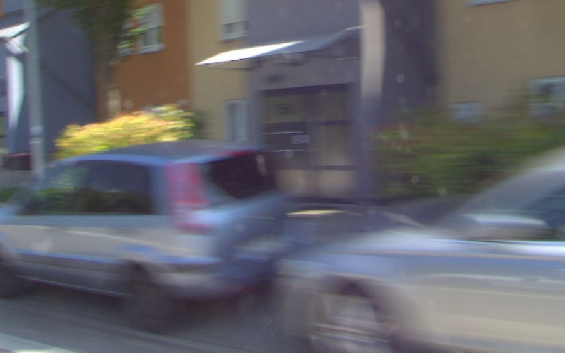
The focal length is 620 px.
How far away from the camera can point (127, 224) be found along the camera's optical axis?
549 cm

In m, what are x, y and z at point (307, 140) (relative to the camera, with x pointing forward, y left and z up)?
(11.33, -0.48, 0.65)

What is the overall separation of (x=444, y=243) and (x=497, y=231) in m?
0.43

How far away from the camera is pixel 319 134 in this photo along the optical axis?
11.2 m

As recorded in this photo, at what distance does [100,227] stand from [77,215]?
363 millimetres

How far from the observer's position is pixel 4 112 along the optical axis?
17.9m

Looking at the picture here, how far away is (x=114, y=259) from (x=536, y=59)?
8611 mm

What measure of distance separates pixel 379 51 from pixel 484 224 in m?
7.60

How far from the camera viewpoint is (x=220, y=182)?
5.54 meters

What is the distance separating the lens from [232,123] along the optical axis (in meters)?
16.2

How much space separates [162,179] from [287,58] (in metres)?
6.50

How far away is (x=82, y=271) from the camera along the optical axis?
6020 millimetres

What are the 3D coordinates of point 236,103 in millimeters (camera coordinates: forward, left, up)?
(15979, 1136, 1807)

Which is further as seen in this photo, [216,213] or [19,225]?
[19,225]

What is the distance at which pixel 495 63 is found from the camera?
1147cm

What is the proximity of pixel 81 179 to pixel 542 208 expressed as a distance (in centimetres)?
411

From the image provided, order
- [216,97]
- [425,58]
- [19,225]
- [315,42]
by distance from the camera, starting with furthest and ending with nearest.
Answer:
[216,97] → [425,58] → [315,42] → [19,225]

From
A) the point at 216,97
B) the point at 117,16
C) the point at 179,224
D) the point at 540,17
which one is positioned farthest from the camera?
the point at 216,97

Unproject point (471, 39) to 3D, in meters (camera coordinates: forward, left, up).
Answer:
(11.74, -3.73, 2.59)

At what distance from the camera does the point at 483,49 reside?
38.0 feet

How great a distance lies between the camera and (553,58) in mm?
10754

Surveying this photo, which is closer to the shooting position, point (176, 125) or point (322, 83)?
point (322, 83)

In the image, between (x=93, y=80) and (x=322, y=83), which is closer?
(x=322, y=83)
